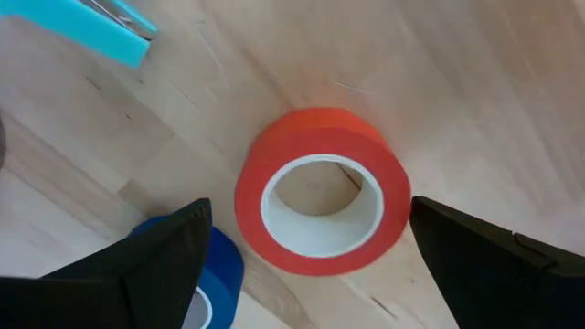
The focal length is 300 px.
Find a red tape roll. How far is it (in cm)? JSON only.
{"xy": [327, 245], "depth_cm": 12.0}
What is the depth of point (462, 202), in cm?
12.8
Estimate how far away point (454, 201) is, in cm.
12.8
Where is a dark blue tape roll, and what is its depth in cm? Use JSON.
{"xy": [222, 273], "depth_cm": 12.4}
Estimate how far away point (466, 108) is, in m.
0.110
